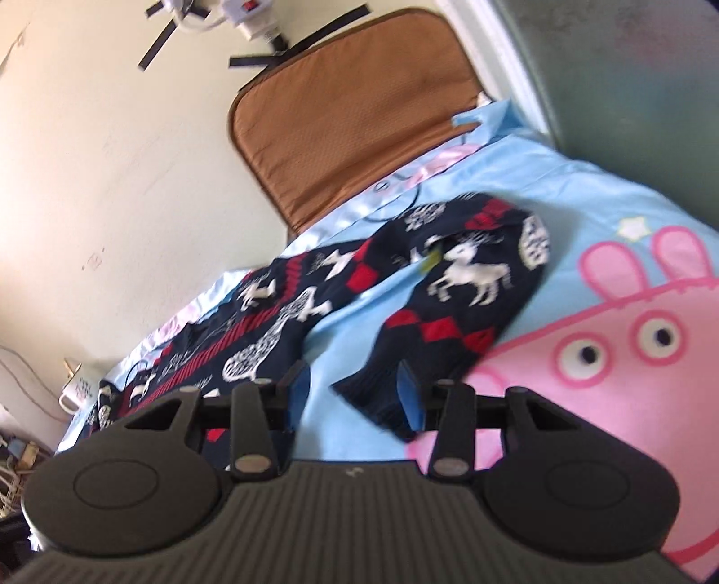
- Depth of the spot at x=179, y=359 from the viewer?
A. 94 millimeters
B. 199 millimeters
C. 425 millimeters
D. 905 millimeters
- C. 425 millimeters
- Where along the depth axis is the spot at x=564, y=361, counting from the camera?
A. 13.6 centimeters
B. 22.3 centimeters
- A. 13.6 centimeters
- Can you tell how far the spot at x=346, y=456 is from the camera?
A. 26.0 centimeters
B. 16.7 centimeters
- B. 16.7 centimeters
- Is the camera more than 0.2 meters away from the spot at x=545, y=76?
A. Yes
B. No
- A. Yes
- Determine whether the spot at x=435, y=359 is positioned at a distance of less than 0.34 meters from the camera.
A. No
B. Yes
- B. Yes
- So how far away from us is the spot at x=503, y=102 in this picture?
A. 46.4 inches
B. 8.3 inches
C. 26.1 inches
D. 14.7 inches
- D. 14.7 inches
